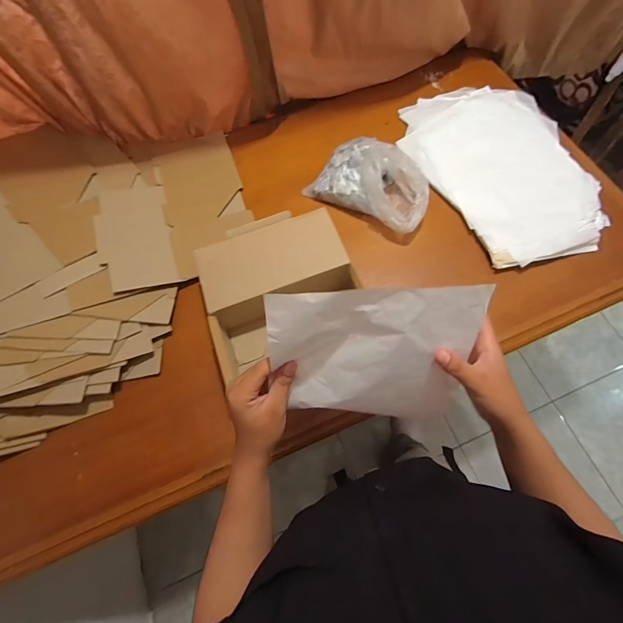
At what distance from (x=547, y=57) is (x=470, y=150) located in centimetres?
53.8

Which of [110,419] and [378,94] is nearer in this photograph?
[110,419]

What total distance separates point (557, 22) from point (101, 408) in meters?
1.452

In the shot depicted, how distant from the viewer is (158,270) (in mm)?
717

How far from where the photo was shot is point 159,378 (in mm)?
682

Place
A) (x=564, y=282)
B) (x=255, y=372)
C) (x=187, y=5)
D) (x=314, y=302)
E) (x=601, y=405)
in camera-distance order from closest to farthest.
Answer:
(x=314, y=302)
(x=255, y=372)
(x=187, y=5)
(x=564, y=282)
(x=601, y=405)

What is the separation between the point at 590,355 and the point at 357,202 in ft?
4.112

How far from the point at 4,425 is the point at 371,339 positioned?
0.708 m

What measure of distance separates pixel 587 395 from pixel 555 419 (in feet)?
0.542

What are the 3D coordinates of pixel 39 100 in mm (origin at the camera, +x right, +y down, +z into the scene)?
(-595, -465, 755)

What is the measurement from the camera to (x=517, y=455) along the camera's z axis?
0.352 metres

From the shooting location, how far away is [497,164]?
2.448 ft

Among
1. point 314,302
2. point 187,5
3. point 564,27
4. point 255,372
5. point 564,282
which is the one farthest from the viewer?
point 564,27

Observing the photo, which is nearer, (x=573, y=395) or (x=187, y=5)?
(x=187, y=5)

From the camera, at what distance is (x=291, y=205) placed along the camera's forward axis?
0.778 metres

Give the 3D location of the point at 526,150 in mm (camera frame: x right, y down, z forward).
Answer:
(504, -376, 754)

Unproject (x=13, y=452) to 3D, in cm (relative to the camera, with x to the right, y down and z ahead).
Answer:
(-54.8, 25.9, 65.6)

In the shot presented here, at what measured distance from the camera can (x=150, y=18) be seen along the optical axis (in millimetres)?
591

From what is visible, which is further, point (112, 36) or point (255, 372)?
point (112, 36)

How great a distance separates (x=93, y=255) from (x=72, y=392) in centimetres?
27.2

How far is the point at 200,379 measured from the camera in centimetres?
69.1

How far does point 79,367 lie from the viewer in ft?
2.100

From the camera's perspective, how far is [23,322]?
0.641m
